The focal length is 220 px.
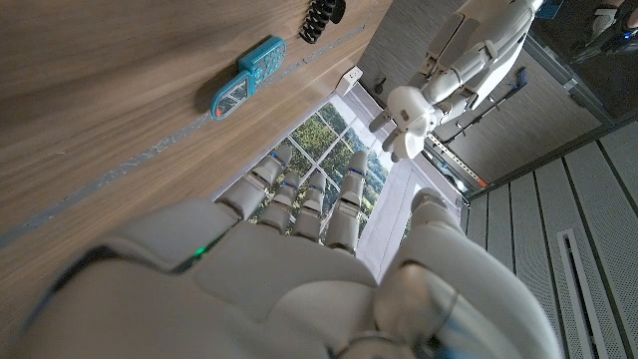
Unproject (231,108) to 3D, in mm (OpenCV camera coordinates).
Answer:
(-131, -105, 318)

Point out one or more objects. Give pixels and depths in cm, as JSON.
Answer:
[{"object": "phone", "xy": [247, 74], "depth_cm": 30.3}, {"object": "black hair clip", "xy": [321, 18], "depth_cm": 37.5}]

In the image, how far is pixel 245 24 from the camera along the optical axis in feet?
0.901

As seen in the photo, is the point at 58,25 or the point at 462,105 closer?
the point at 58,25

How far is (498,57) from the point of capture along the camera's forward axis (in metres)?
0.218

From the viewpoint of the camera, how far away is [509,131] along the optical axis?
1.757 meters

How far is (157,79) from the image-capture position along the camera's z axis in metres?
0.221

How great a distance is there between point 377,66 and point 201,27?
2086 mm

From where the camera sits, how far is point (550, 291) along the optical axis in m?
1.226

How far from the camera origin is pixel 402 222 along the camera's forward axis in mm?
854

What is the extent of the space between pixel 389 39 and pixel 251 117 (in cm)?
185.9

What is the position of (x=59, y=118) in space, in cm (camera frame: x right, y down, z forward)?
(-20.6, -5.0, 17.4)

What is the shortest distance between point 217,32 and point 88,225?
0.264m

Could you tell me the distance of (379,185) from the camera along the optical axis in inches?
34.35

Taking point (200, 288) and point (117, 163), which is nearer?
point (200, 288)

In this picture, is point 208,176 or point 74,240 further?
point 208,176

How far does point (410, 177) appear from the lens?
40.05 inches

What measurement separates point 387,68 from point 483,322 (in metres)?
2.249
